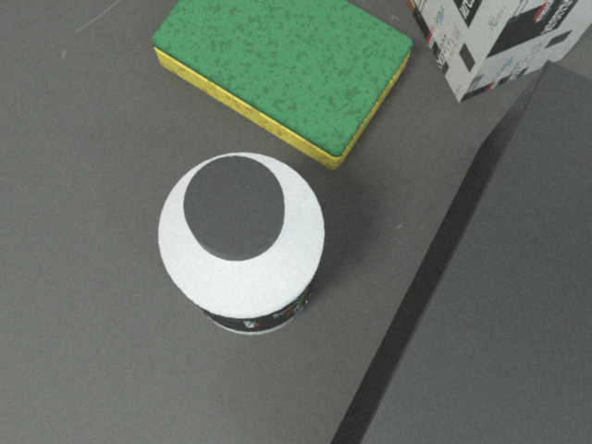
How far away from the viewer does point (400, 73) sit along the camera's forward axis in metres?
0.367

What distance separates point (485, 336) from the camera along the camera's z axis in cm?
24.7

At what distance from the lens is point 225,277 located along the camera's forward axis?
0.242 meters

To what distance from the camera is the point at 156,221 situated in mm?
354

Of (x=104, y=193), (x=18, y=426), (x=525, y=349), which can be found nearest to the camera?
(x=525, y=349)

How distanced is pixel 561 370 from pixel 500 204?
0.057 meters

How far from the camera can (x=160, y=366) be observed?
33.9 centimetres

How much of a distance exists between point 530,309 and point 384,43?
15.2cm

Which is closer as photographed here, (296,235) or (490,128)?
(296,235)

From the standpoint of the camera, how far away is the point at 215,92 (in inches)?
14.06

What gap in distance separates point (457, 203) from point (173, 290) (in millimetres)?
133

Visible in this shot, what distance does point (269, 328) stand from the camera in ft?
1.068

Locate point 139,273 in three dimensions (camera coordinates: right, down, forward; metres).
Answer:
(-0.072, 0.024, 0.348)

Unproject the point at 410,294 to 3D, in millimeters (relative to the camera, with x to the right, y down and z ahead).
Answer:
(49, 31, 323)

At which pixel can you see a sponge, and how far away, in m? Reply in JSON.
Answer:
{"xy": [288, 65], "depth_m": 0.344}

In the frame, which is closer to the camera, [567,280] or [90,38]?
[567,280]

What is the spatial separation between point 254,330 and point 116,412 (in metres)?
0.074

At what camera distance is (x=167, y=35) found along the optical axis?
346 millimetres
